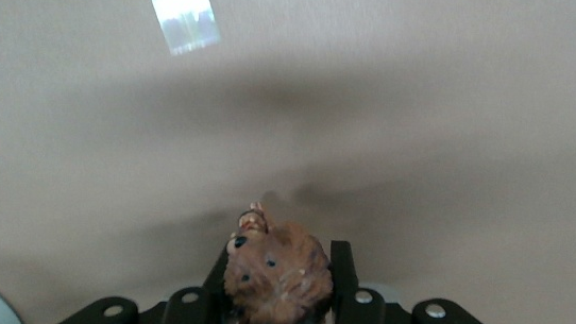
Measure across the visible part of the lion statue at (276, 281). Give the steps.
Physical span ≈ 3.4 cm
Opposite edges: (224, 281), (333, 281)
Span in the image = 333 − 224 = 109 px
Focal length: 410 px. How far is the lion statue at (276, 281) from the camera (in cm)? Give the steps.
Distance = focal length × physical span / span in the image = 410 × 3.4 / 109 = 12.8 cm
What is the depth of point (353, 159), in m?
0.198
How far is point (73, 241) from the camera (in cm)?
19.6
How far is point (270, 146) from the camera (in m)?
0.194
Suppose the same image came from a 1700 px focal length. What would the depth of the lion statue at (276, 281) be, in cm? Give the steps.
Distance = focal length × physical span / span in the image = 1700 × 3.4 / 109 = 53.0 cm
